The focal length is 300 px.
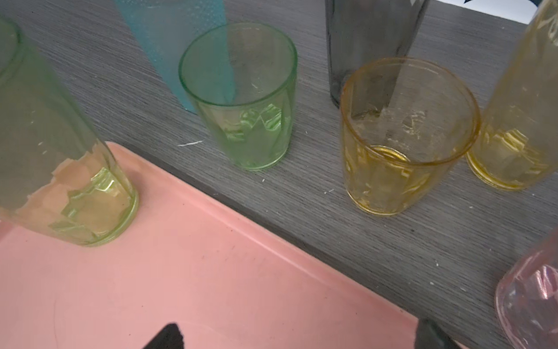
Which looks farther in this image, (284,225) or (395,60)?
(284,225)

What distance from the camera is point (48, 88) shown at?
0.531ft

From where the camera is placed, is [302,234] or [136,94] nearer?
[302,234]

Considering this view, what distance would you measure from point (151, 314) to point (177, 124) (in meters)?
0.166

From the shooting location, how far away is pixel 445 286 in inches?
8.15

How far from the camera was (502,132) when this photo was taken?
203mm

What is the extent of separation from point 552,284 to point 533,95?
0.347 ft

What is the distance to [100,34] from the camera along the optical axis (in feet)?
1.286

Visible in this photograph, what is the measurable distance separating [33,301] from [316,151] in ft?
0.799

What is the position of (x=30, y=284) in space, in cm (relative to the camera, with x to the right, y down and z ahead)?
(-18.6, 7.7, 23.8)

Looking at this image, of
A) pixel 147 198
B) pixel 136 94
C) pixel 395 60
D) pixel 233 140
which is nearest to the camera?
pixel 395 60

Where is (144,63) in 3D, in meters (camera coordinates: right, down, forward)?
(-0.158, -0.123, 0.356)

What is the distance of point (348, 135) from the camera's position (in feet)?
0.579

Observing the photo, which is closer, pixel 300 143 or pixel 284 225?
pixel 284 225

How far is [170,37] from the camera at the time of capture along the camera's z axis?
0.739ft

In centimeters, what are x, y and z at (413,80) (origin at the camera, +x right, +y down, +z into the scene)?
(9.6, -6.2, 20.0)

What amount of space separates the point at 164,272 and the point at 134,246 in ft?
0.115

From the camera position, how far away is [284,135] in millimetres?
242

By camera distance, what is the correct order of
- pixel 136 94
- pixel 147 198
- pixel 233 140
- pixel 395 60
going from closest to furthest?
1. pixel 395 60
2. pixel 233 140
3. pixel 147 198
4. pixel 136 94

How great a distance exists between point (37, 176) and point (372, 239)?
0.718 ft

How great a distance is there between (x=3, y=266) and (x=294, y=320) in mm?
230

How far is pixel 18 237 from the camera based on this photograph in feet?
0.847

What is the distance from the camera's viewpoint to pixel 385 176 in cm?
17.5
